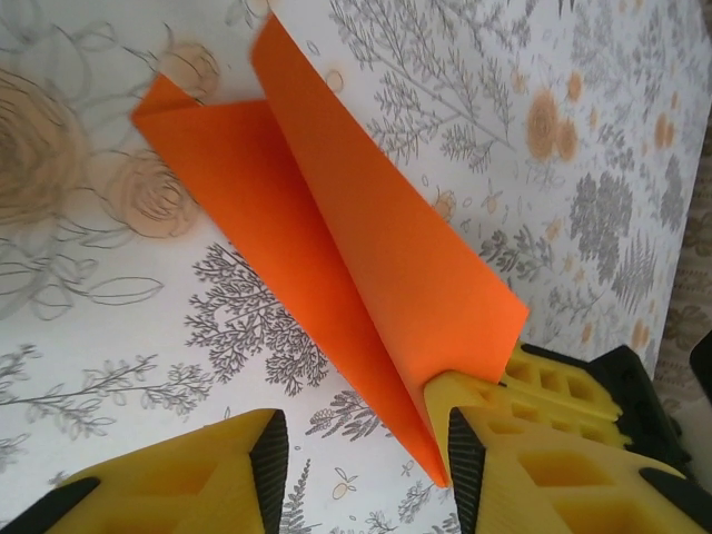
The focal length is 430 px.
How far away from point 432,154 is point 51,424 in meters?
0.19

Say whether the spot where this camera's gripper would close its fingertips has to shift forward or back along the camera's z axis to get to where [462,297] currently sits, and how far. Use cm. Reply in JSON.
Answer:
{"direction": "forward", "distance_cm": 2.9}

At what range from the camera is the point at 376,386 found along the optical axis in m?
0.18

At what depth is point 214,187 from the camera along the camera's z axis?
14.2 centimetres

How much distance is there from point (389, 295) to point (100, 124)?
95 millimetres

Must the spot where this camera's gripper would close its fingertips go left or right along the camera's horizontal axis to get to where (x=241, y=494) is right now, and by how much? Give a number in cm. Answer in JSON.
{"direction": "left", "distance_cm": 1.9}

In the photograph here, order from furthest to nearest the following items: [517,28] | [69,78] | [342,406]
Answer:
[517,28]
[342,406]
[69,78]

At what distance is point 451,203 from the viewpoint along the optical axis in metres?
0.23

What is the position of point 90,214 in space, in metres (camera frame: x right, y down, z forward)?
(-0.076, -0.015, 0.121)

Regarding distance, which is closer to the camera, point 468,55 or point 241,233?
point 241,233

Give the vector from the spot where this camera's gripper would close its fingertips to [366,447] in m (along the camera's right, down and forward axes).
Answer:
(0.002, 0.056, 0.123)

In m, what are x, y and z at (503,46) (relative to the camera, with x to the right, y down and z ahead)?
(0.082, -0.127, 0.247)

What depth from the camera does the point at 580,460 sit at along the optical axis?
0.07m

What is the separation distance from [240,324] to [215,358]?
1.5cm

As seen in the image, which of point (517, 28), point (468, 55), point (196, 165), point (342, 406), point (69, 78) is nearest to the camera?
point (69, 78)

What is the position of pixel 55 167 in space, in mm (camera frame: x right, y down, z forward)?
(-81, -27, 114)

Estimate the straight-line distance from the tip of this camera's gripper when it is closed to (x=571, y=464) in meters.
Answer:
0.04

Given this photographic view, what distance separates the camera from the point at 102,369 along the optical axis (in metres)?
0.13

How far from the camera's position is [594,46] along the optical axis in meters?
0.33

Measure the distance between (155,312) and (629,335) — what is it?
1.754 feet

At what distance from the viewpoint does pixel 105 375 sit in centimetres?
13.0

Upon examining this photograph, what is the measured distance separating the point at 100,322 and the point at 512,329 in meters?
0.12

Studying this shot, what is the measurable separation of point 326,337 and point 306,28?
0.387 ft

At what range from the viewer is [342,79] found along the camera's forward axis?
0.17 meters

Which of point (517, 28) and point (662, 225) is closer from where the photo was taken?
point (517, 28)

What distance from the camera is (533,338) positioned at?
0.33 meters

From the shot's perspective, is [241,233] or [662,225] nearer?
[241,233]
